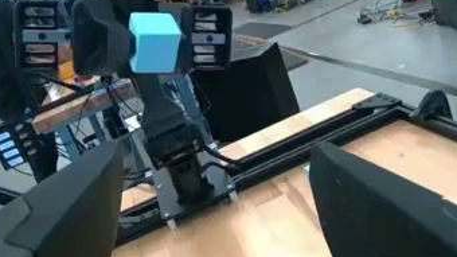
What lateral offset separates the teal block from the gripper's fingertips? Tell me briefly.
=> Maybe 3.1 cm left.
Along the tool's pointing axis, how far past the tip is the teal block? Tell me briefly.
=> 21.2 cm along the approach axis.
